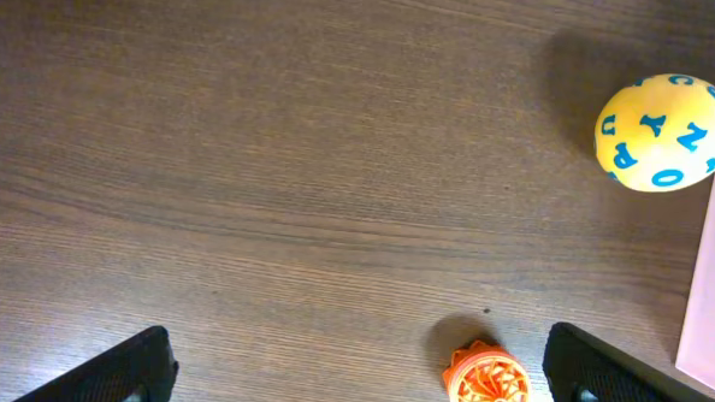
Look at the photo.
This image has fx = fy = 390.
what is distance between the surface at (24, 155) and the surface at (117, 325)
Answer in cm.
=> 12.5 centimetres
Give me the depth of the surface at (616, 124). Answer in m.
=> 0.216 metres
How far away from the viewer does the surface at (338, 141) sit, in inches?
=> 10.1 inches
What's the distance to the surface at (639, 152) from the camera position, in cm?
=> 20.8 centimetres
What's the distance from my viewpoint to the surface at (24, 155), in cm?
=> 25.3 centimetres
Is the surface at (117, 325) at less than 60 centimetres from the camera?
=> Yes
